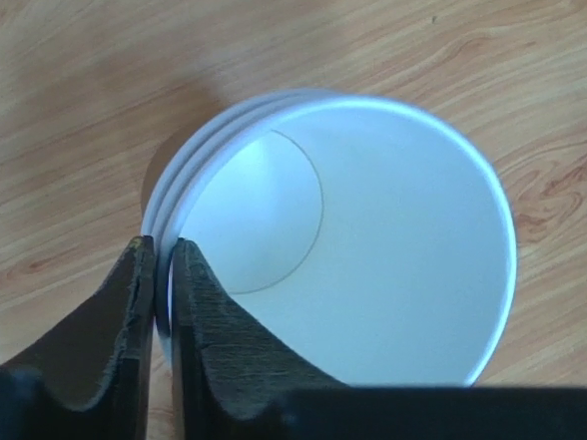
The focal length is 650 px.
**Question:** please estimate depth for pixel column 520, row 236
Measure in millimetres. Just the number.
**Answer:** 333

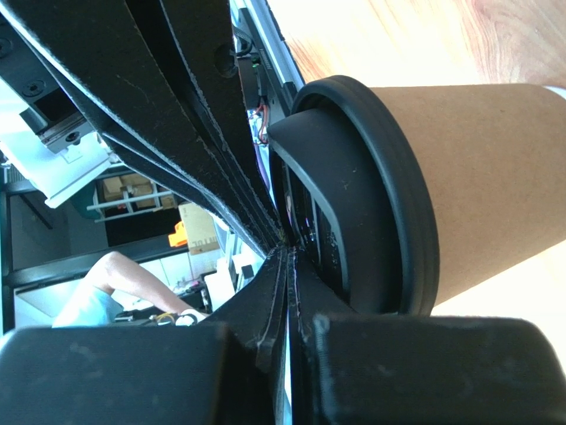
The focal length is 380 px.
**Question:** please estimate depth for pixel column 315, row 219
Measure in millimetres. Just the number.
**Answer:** 122

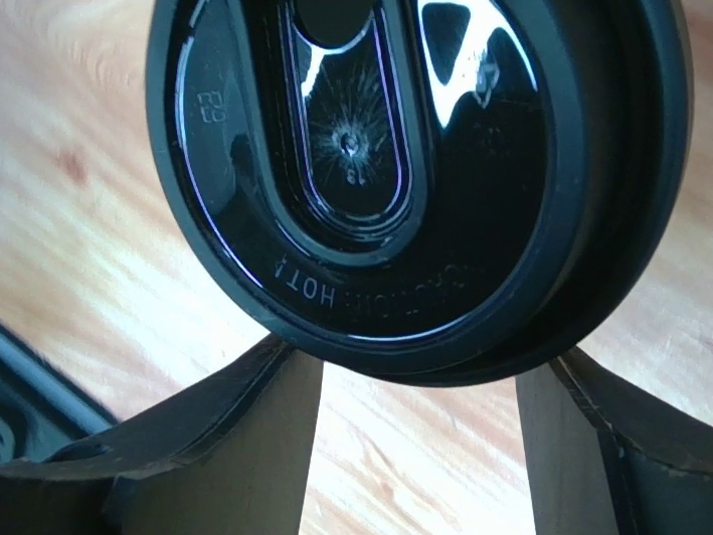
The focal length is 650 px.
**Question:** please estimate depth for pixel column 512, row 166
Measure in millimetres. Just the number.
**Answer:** 84

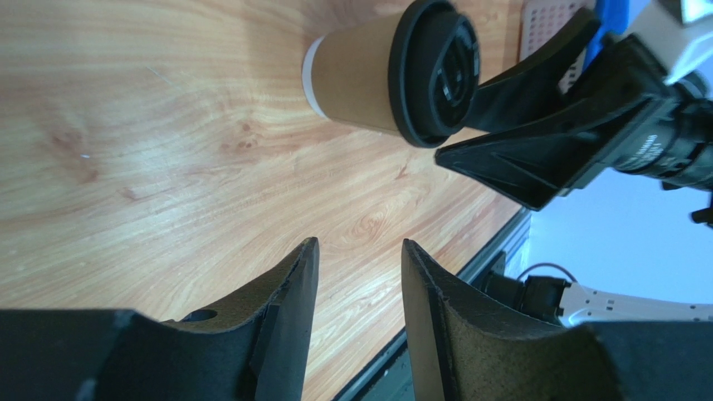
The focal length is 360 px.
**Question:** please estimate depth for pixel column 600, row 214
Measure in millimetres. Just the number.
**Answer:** 796

